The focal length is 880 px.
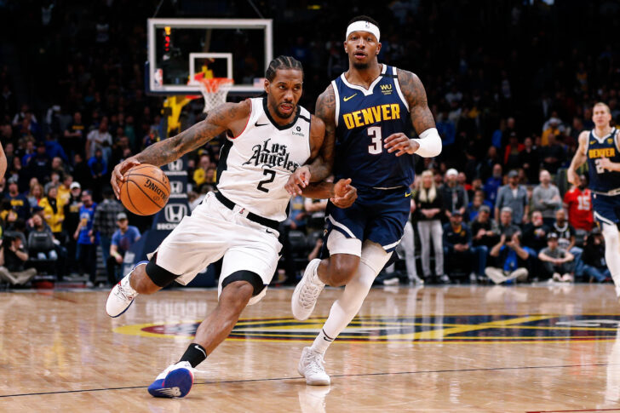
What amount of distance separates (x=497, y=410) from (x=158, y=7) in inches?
450

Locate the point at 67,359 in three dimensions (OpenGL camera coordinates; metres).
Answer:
(-1.76, -1.11, -6.37)

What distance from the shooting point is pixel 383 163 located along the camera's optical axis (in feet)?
19.5

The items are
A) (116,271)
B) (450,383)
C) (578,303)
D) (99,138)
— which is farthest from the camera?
(99,138)

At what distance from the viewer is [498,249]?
15.6m

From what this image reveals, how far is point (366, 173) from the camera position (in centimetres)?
596

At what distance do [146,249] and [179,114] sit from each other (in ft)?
8.31

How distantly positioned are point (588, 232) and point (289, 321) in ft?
28.8

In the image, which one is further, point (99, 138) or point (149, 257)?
point (99, 138)

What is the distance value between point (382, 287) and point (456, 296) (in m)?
2.40

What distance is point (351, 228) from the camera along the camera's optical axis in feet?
18.9

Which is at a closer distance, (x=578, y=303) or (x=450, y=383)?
(x=450, y=383)

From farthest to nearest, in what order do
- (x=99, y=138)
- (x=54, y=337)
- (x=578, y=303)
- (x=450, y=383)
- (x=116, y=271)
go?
(x=99, y=138), (x=116, y=271), (x=578, y=303), (x=54, y=337), (x=450, y=383)

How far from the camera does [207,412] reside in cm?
453

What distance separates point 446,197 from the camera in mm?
16141

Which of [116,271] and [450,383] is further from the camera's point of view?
[116,271]

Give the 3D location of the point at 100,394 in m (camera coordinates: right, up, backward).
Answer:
(-1.19, -1.08, -5.01)

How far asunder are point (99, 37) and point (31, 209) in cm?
779

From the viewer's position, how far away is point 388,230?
231 inches

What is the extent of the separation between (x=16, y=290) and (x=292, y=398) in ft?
31.7

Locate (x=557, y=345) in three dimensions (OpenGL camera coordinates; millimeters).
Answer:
(2065, -1159, -7316)

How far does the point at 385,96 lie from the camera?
19.5ft

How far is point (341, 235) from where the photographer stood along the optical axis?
18.9ft
